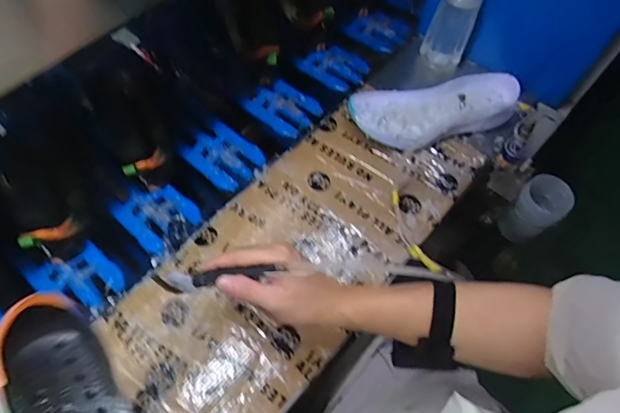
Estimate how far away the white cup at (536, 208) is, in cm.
75.8
